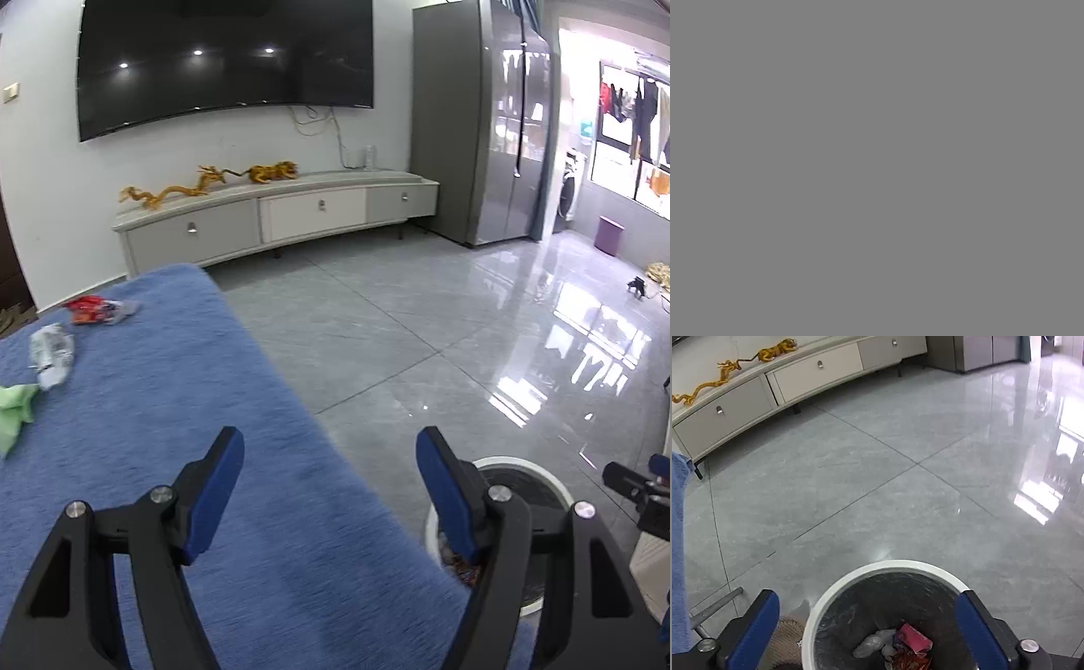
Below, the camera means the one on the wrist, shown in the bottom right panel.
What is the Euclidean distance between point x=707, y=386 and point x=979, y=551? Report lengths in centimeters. It's about 158.9 centimeters.
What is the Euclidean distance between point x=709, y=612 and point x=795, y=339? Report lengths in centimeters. It's about 165.7 centimeters.
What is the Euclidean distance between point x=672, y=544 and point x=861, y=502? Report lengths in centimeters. It's about 63.4 centimeters.
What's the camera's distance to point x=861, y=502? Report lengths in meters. Around 0.843 meters.
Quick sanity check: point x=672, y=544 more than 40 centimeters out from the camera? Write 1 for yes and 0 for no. 0
